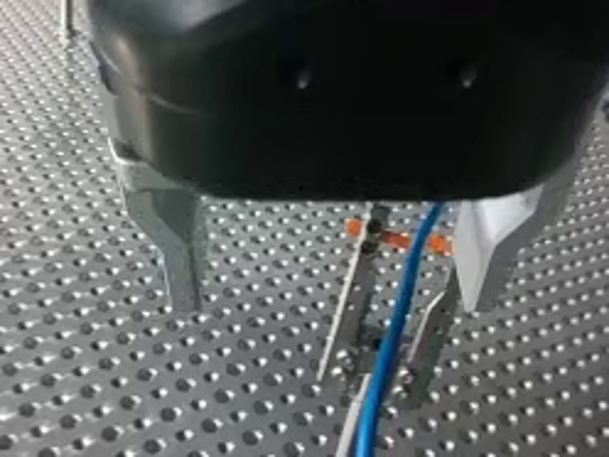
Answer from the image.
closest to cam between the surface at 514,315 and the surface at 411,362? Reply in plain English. Looks like the surface at 411,362.
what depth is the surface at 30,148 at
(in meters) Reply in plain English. The surface at 30,148 sits about 0.531 metres away.
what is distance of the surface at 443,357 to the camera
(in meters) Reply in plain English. The depth is 0.413 metres.
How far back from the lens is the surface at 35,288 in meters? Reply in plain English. I'd estimate 0.407 metres.
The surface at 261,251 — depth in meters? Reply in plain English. Roughly 0.470 metres from the viewpoint.
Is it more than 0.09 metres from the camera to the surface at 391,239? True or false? true
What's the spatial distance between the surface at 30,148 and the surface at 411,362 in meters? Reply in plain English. I get 0.399 metres.
